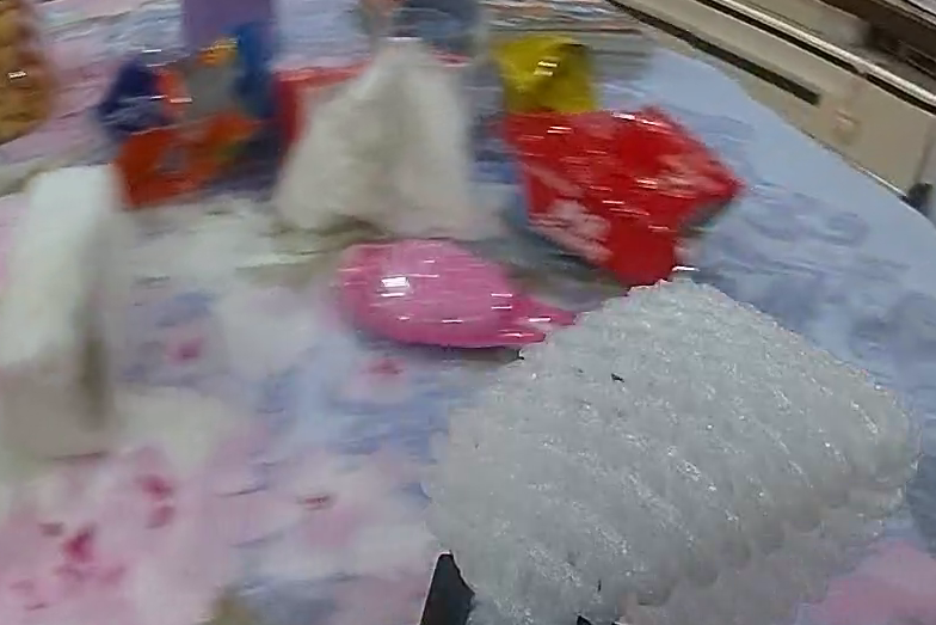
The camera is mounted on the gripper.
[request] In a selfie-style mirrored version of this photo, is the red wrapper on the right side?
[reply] no
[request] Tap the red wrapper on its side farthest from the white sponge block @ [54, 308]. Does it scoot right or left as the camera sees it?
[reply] left
